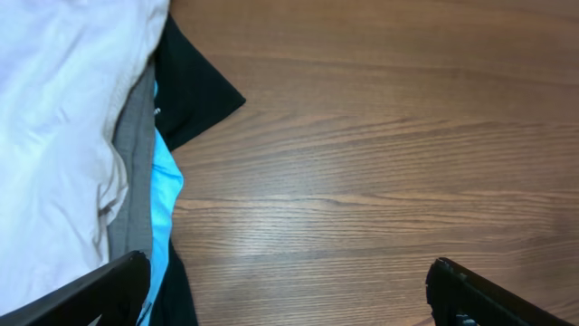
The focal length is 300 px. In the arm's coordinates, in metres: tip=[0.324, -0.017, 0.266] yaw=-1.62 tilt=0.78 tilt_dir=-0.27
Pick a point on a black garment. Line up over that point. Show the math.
Black garment: pixel (197, 99)
Where the gripper would land: (240, 257)
Error right in the picture ≈ -0.069 m
Error up in the picture ≈ 0.203 m
Picture right, in the arm's axes = (cos(yaw), sin(yaw)) = (cos(-1.62), sin(-1.62)) = (-0.049, -0.999)
Picture up, in the arm's axes = (-sin(yaw), cos(yaw)) = (0.999, -0.049)
Move = error right × picture right + error up × picture up = -0.069 × (-0.049, -0.999) + 0.203 × (0.999, -0.049) = (0.206, 0.059) m
Target = tip + move = (0.324, -0.017) + (0.206, 0.059) = (0.530, 0.042) m
Length of the move = √(0.206² + 0.059²) = 0.214 m
Lined up to begin with (within 0.02 m)? 0.214 ≥ 0.02, so no
